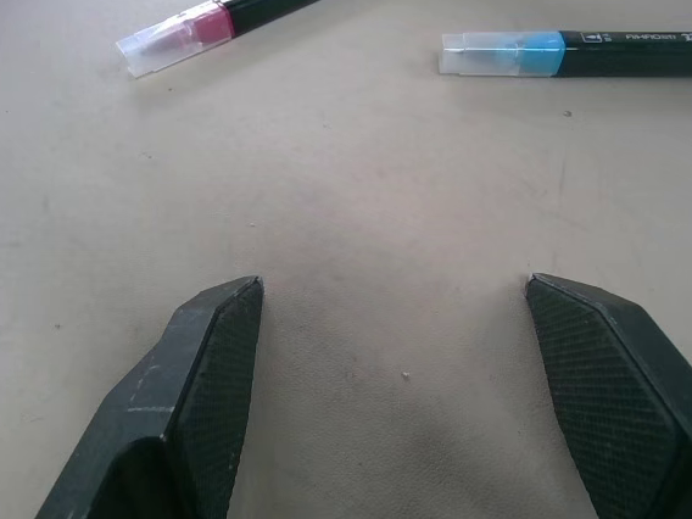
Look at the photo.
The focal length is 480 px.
The photo places the blue-ended pen at <596, 54> at a depth of 5.1 inches.
The photo places the pink-ended pen at <218, 21> at a depth of 5.8 inches.
The photo places the spot at <596, 347> at a depth of 2.9 inches.
